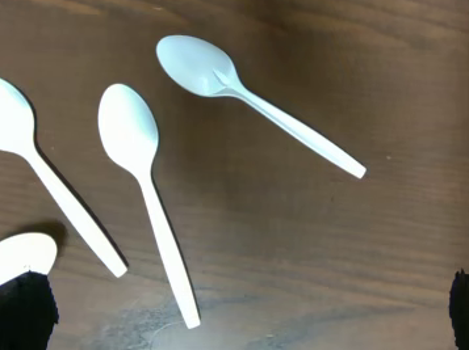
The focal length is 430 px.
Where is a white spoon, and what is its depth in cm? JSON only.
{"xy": [129, 131], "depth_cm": 28.5}
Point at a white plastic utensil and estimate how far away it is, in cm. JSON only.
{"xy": [0, 113], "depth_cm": 28.4}
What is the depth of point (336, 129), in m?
0.298
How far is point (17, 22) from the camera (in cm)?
29.7
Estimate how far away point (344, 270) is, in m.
0.282
